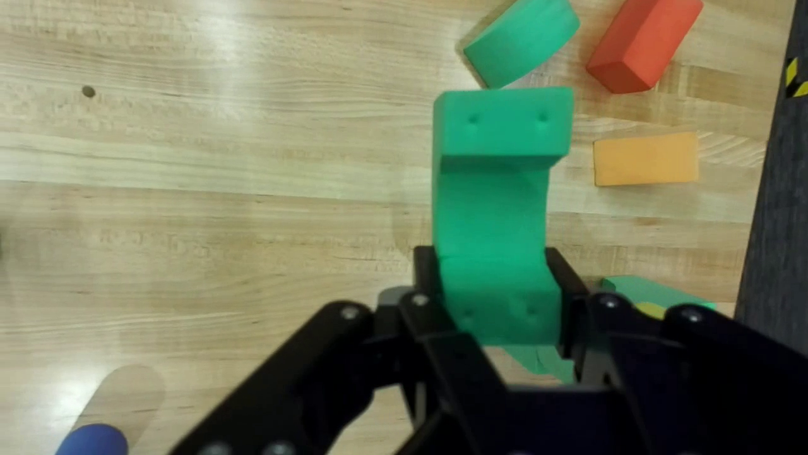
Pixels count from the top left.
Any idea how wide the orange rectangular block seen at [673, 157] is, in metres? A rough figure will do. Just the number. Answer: 0.04
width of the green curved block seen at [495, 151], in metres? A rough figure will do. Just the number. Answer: 0.04
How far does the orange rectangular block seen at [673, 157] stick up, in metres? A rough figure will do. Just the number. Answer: 0.05
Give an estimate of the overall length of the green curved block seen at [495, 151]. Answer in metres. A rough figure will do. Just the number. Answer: 0.08
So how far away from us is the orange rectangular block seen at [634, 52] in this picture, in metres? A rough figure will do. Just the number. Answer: 0.33
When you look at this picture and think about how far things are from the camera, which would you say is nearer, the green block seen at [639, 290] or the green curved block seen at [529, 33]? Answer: green curved block
